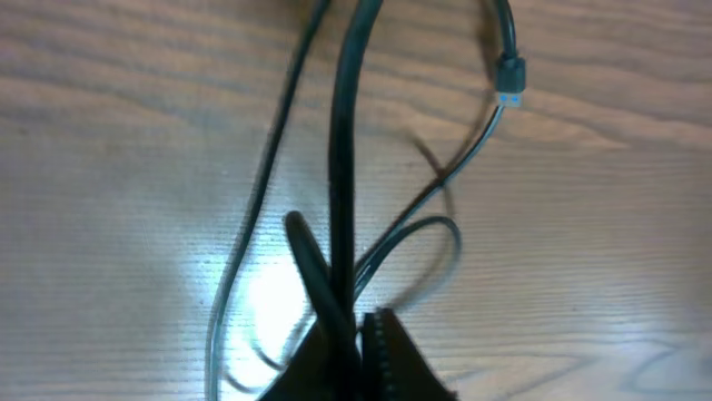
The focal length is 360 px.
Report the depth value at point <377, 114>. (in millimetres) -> 211 mm.
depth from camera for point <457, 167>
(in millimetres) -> 229 mm.
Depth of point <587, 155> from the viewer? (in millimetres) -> 248 mm.
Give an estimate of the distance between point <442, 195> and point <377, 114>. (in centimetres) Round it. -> 7 cm.
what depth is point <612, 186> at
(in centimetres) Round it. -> 26 cm.
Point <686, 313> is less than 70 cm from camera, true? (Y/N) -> Y.
